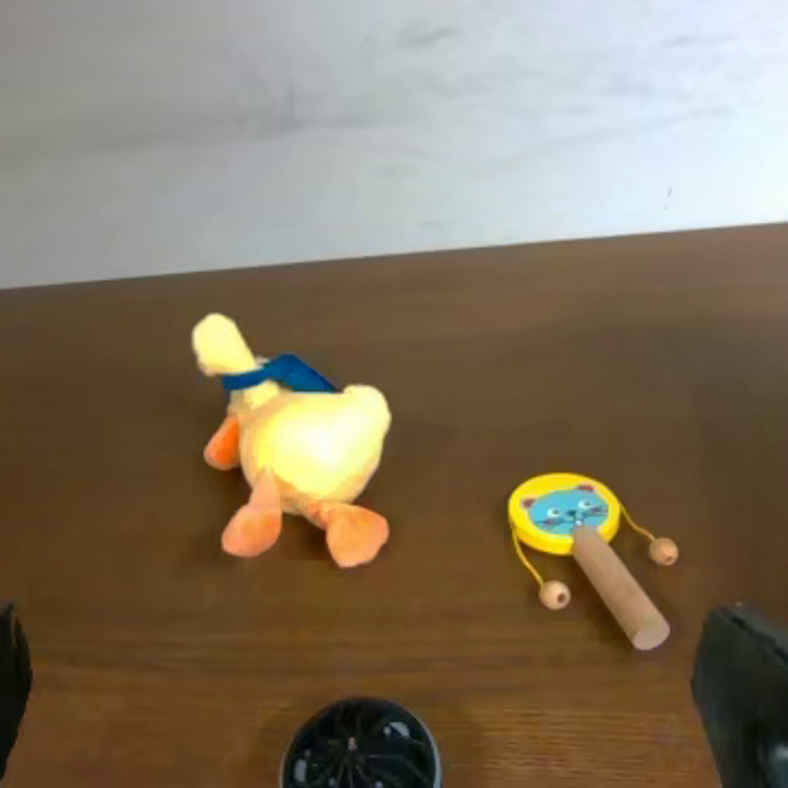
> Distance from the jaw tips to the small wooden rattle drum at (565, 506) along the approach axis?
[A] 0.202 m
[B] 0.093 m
[A]
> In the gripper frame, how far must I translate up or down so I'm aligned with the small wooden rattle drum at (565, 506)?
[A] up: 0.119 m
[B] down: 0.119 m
[B]
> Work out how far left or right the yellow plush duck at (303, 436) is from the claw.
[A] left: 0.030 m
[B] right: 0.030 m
[A]
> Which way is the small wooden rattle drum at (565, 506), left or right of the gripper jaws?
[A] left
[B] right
[B]
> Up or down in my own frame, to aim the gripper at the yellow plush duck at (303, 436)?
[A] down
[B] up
[A]
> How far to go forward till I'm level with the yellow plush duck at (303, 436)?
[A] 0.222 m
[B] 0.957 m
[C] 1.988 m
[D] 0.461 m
[A]
